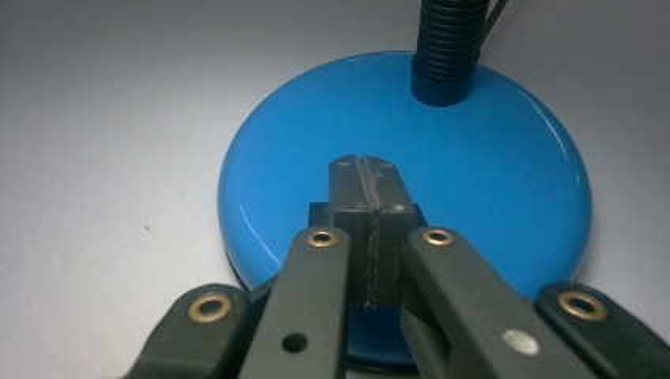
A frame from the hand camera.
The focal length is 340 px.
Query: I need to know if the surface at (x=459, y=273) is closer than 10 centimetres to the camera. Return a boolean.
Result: true
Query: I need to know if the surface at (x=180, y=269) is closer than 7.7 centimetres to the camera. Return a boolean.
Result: false
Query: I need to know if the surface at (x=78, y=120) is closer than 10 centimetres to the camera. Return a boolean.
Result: false
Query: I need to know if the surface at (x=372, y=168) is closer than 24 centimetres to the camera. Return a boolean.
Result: true
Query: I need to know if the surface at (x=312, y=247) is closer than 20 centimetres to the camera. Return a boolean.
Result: true
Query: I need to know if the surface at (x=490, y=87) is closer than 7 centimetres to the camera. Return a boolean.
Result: false
